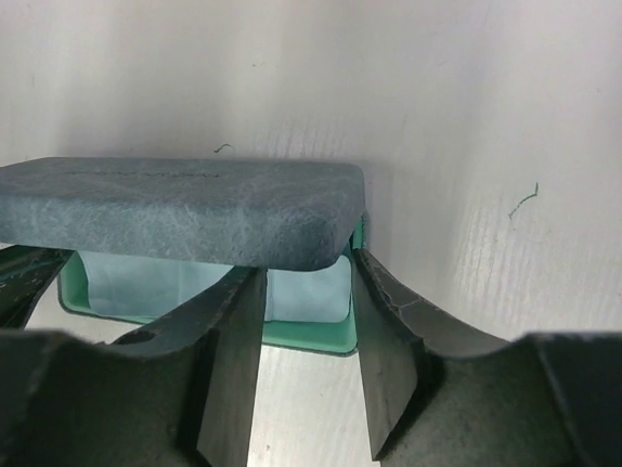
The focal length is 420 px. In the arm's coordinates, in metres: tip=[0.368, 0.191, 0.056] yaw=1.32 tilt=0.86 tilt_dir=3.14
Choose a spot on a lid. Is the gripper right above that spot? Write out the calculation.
Lid: pixel (286, 215)
Going straight down, the gripper lands at: (309, 256)
Offset right in the picture ~ 0.005 m, after correcting for the viewing angle (in raw pixels, the point is left of the landing spot)
Offset up in the picture ~ 0.017 m
Picture right, in the arm's axes = (cos(yaw), sin(yaw)) = (cos(1.32), sin(1.32)) = (0.248, 0.969)
Picture up, in the arm's axes = (-sin(yaw), cos(yaw)) = (-0.969, 0.248)
Move = offset right * picture right + offset up * picture up = 0.005 * (0.248, 0.969) + 0.017 * (-0.969, 0.248) = (-0.015, 0.009) m
Goal = tip + move = (0.368, 0.191) + (-0.015, 0.009) = (0.353, 0.200) m
Distance to move = sqrt((-0.015)**2 + 0.009**2) = 0.017 m
Lined up (within 0.02 m)? 0.017 < 0.02, so yes
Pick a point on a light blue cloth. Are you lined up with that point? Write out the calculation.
Light blue cloth: pixel (127, 285)
Going straight down, the gripper lands at: (309, 256)
Offset right in the picture ~ -0.107 m
Offset up in the picture ~ -0.026 m
Picture right, in the arm's axes = (cos(yaw), sin(yaw)) = (cos(1.32), sin(1.32)) = (0.248, 0.969)
Picture up, in the arm's axes = (-sin(yaw), cos(yaw)) = (-0.969, 0.248)
Move = offset right * picture right + offset up * picture up = -0.107 * (0.248, 0.969) + (-0.026) * (-0.969, 0.248) = (-0.001, -0.110) m
Goal = tip + move = (0.368, 0.191) + (-0.001, -0.110) = (0.367, 0.081) m
Distance to move = sqrt((-0.001)**2 + (-0.110)**2) = 0.110 m
Lined up (within 0.02 m)? 0.110 >= 0.02, so no
